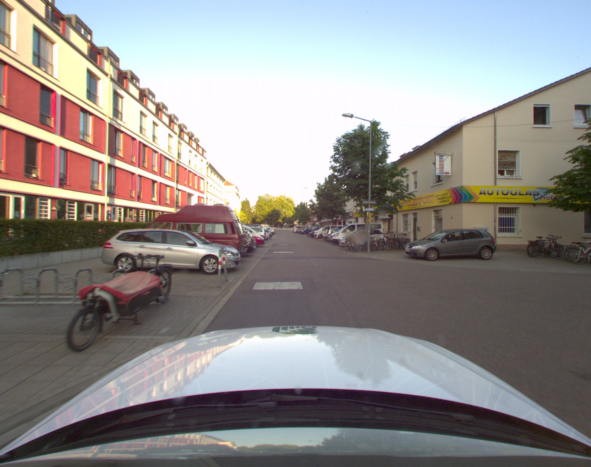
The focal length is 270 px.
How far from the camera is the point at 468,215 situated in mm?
17025

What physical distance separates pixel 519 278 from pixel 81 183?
26.4 metres

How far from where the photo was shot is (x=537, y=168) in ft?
56.2

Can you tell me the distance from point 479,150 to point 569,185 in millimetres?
4704

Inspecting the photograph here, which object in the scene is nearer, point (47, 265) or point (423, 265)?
point (47, 265)

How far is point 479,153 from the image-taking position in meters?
16.9

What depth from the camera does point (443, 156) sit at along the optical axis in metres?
17.9

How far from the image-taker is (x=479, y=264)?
12288 mm

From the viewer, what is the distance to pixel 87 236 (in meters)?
11.8

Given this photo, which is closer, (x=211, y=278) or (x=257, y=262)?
(x=211, y=278)

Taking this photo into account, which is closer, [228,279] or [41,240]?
[228,279]

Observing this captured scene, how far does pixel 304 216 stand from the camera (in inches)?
2836

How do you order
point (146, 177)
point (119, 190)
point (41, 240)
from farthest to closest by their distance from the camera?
point (146, 177) → point (119, 190) → point (41, 240)

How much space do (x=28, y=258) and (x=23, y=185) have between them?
413 inches

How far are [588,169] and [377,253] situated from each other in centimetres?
1109

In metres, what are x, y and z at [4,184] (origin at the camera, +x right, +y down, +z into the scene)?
(-15.93, -2.67, 14.60)

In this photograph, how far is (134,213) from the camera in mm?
27687

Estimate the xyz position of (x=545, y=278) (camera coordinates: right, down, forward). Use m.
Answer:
(7.93, 1.41, 8.92)

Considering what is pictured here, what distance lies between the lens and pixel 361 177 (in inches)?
795

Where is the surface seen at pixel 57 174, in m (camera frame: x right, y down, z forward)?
(-16.10, -3.92, 18.03)

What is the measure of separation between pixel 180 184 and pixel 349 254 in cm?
3100

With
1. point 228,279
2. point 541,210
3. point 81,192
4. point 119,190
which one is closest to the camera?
point 228,279

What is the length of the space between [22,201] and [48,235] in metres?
9.50
